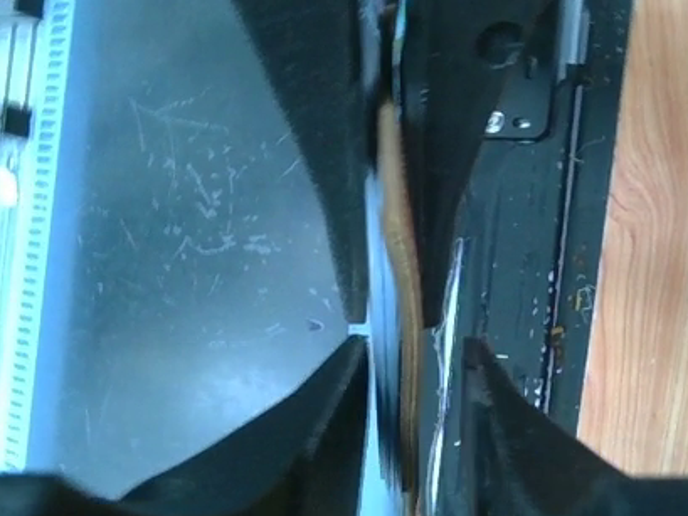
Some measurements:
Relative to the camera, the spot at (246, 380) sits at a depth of 55.6cm.
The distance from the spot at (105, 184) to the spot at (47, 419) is 21.4cm.
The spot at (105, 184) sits 65.1cm from the camera.
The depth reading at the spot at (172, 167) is 60.9cm.
